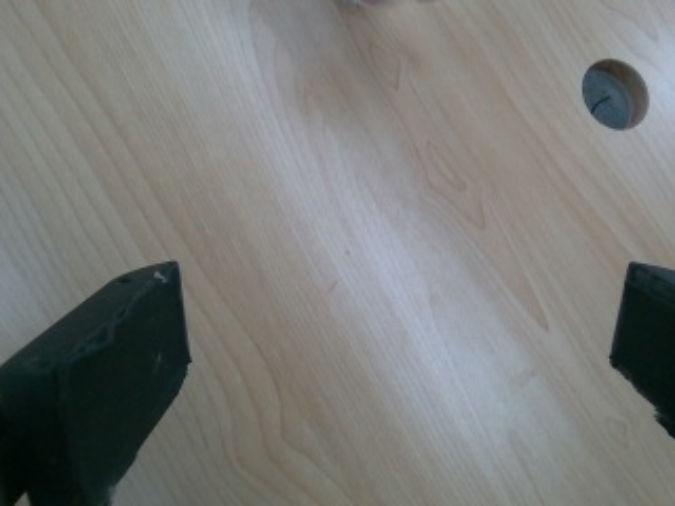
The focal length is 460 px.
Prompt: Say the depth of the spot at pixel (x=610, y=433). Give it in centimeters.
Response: ~26.4 cm

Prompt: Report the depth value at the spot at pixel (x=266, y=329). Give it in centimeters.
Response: ~24.8 cm

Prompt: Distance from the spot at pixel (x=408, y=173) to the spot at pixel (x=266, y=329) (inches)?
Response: ~4.7 in

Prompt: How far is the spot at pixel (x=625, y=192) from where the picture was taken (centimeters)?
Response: ~28.5 cm

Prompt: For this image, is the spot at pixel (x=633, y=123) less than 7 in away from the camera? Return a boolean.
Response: false

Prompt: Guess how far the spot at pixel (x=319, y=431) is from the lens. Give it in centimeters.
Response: ~24.5 cm

